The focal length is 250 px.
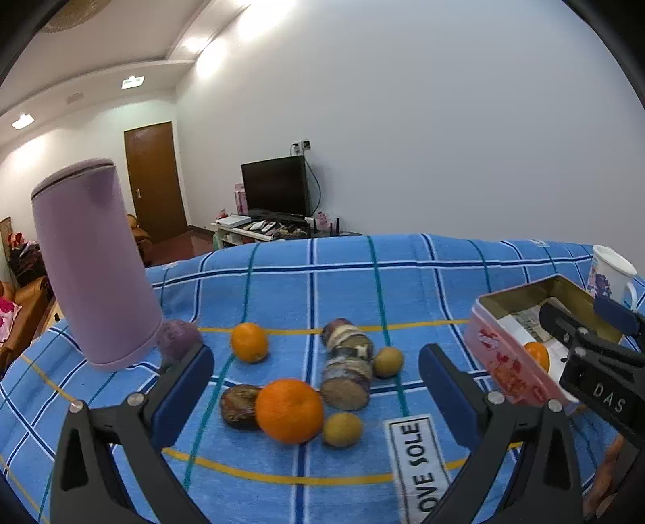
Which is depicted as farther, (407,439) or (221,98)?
(221,98)

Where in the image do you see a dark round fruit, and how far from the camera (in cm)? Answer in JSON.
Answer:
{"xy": [239, 405], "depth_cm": 15.8}

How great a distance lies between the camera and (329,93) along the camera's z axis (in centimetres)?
131.5

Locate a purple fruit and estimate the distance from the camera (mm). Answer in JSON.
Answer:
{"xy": [177, 341], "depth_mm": 199}

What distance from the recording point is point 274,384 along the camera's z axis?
0.155m

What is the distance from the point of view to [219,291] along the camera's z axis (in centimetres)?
30.1

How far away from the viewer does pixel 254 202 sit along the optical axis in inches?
81.55

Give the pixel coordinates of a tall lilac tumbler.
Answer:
[91, 266]

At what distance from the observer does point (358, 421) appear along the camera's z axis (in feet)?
0.475

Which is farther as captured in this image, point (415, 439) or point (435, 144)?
point (435, 144)

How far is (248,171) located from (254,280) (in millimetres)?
1972

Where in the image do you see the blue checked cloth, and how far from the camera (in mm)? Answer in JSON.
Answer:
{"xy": [343, 282], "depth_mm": 289}

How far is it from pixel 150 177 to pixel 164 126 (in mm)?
952

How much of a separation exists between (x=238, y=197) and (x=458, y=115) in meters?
2.051

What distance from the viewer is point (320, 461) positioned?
0.432 feet

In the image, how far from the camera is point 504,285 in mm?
262

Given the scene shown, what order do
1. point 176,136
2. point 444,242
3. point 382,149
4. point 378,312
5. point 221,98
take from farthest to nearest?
1. point 176,136
2. point 221,98
3. point 382,149
4. point 444,242
5. point 378,312

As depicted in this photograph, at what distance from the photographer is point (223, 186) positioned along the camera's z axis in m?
2.671

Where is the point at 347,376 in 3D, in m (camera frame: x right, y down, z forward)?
(0.022, 0.070, 0.163)

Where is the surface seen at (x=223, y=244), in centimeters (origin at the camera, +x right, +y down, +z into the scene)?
(-92.6, -32.4, 237.0)

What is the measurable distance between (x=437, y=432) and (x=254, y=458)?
13.2 cm
